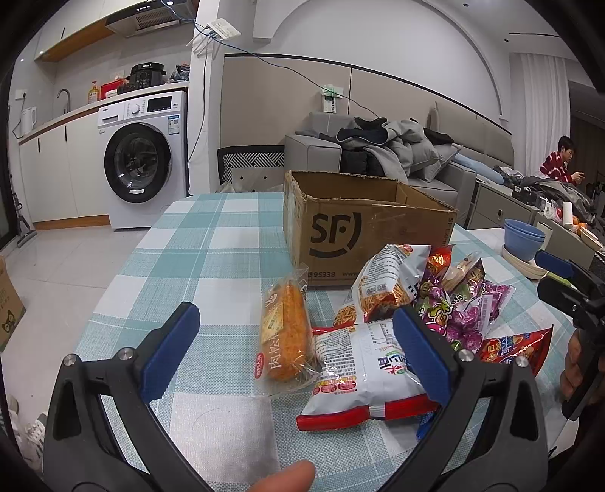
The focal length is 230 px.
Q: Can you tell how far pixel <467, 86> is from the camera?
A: about 2.05 m
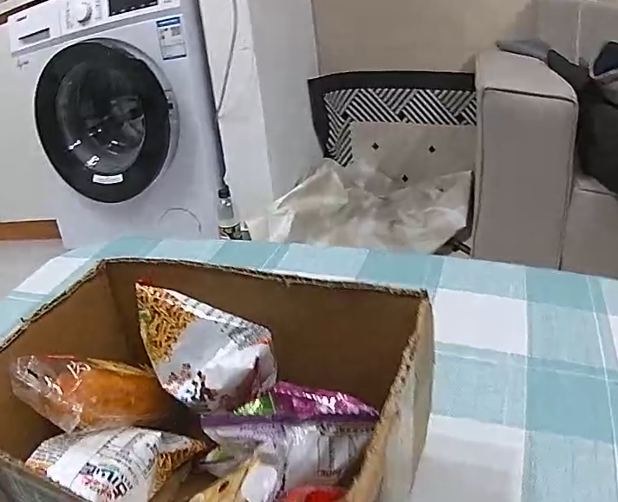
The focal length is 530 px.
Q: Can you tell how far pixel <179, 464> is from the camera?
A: about 0.27 m
